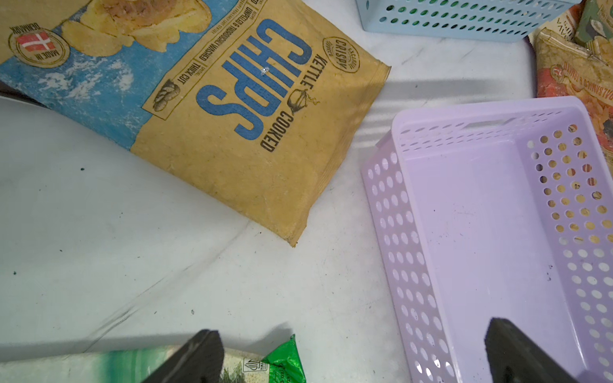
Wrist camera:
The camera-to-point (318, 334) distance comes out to 22.5 cm.
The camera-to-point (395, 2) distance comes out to 25.7 cm.
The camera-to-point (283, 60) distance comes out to 24.5 cm.
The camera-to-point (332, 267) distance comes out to 23.8 cm.
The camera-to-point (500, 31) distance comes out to 32.7 cm.
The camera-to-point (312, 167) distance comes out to 23.0 cm.
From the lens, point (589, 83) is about 36.6 cm away.
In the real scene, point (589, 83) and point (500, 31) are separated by 19.3 cm, point to point.
